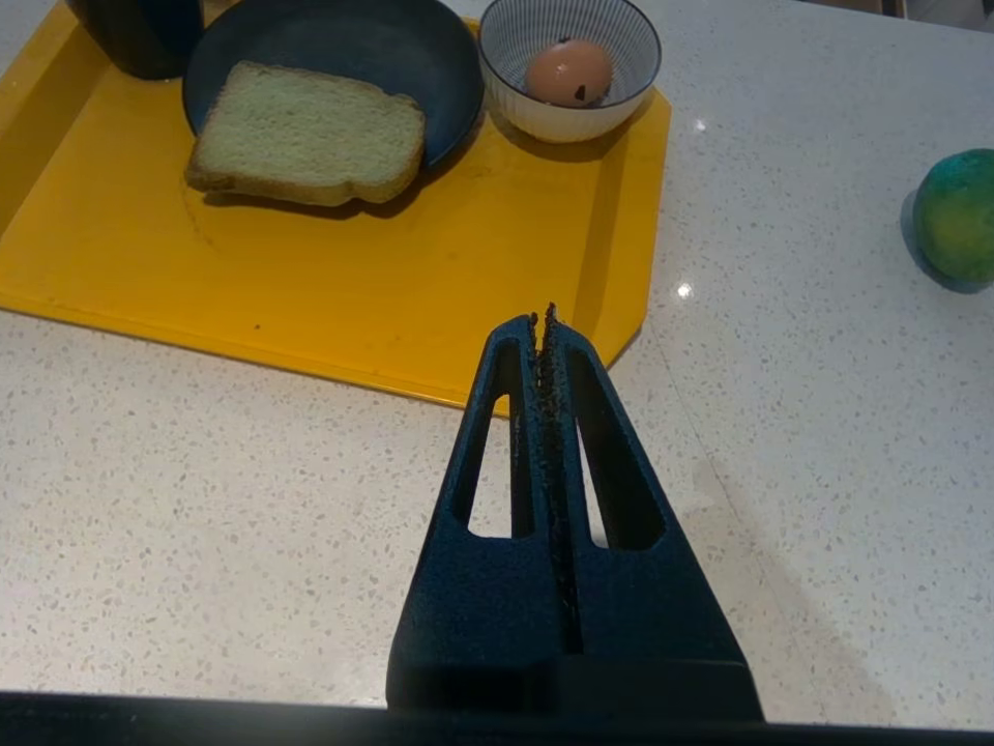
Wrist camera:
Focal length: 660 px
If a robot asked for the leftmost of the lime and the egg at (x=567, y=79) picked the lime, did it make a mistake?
Yes.
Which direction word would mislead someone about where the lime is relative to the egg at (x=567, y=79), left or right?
Left.
